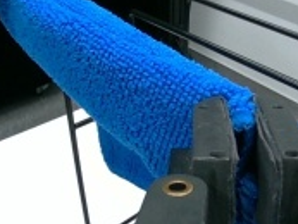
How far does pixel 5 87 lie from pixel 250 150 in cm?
162.7

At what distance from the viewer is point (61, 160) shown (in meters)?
0.53

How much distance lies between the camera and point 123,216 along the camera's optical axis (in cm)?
44.4

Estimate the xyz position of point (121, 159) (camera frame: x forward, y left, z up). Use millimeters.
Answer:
(168, 11, -21)

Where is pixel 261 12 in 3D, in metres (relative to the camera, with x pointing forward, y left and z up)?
(1.519, -0.474, 0.419)

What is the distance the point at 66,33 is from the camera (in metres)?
0.16

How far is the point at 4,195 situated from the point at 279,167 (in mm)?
460

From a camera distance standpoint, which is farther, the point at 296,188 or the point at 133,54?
the point at 133,54

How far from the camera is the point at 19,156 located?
1.762 ft

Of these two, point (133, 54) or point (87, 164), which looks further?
point (87, 164)

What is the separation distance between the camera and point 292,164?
71 millimetres

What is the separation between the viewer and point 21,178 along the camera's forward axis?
1.649 feet

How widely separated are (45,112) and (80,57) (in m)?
1.58

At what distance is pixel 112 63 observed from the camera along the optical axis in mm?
140

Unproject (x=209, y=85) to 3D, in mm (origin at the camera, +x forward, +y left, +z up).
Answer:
(117, -19, 8)

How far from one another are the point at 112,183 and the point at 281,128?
1.366 feet

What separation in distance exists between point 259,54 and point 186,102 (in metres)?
1.58

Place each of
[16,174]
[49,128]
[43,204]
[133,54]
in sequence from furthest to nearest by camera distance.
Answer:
[49,128] > [16,174] > [43,204] > [133,54]

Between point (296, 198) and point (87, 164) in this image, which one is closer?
point (296, 198)

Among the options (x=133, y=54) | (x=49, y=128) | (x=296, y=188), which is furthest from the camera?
(x=49, y=128)

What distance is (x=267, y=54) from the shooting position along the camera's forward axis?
1565mm

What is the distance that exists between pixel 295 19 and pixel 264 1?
0.536ft

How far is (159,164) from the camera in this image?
0.419 ft
